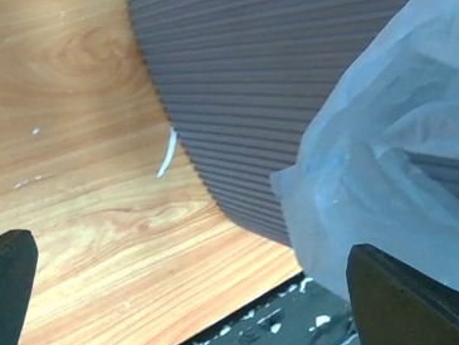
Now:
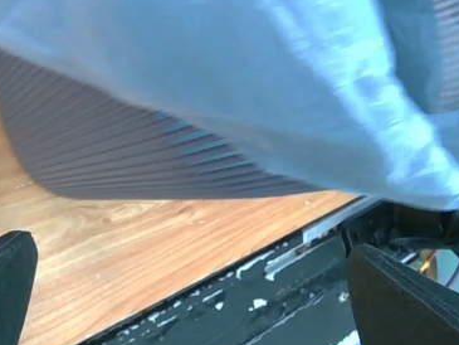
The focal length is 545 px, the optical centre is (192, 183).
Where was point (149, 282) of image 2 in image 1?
[192, 307]
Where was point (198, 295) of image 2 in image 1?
[251, 317]
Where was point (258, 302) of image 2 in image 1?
[321, 320]
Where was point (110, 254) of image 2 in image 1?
[144, 274]
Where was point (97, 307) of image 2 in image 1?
out of view
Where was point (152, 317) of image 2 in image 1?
out of view
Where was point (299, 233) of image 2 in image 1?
hidden
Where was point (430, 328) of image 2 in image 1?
on the gripper
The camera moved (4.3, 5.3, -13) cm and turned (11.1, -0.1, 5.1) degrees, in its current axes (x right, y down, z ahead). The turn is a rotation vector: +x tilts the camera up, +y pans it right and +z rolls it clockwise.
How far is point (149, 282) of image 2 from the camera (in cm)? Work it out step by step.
Match in image 1: (192, 307)
Lens distortion: small
Without the rotation = (192, 307) rotated by (-11.1, 0.1, -5.1) degrees = (210, 424)
Parallax in y = 424 − 282 = 142 px
Pixels from centre = 424 − 183 = 241 px
Depth = (focal length × move down − pixels from centre × move ahead) / parallax = (545 × 5.3 − 241 × (-13)) / 142 = (2888.5 − (-3133)) / 142 = 6021.5 / 142 = 42.4 cm
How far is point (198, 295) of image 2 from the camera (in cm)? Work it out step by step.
Match in image 1: (251, 317)
Lens distortion: small
Without the rotation = (251, 317) rotated by (-11.1, 0.1, -5.1) degrees = (274, 430)
Parallax in y = 430 − 295 = 135 px
Pixels from centre = 430 − 183 = 247 px
Depth = (focal length × move down − pixels from centre × move ahead) / parallax = (545 × 5.3 − 247 × (-13)) / 135 = (2888.5 − (-3211)) / 135 = 6099.5 / 135 = 45.2 cm
